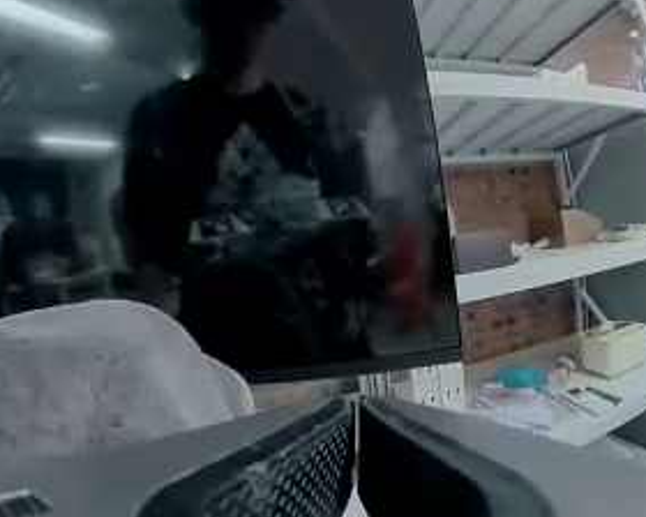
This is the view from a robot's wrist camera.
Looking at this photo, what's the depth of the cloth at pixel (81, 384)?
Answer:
Roughly 14.0 centimetres.
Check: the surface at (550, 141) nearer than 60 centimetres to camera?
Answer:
No.
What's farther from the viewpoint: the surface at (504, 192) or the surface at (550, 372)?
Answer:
The surface at (504, 192).
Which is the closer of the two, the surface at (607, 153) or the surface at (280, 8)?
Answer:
The surface at (280, 8).
